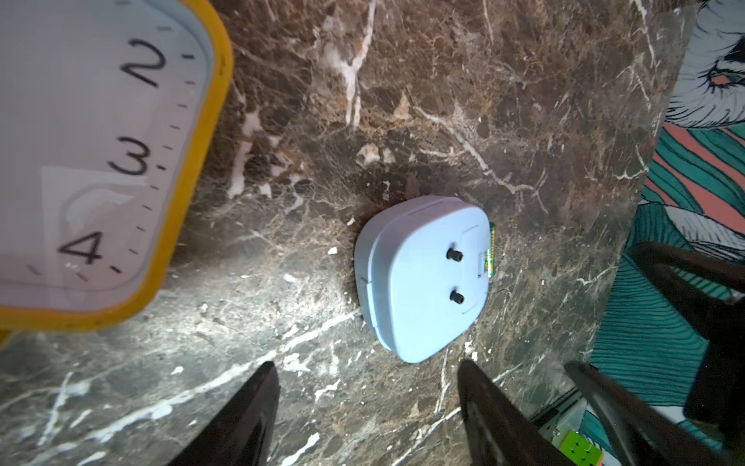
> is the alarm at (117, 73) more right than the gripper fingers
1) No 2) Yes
1
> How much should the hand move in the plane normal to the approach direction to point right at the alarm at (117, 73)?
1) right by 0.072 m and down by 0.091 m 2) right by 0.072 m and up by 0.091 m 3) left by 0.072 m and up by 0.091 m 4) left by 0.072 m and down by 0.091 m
3
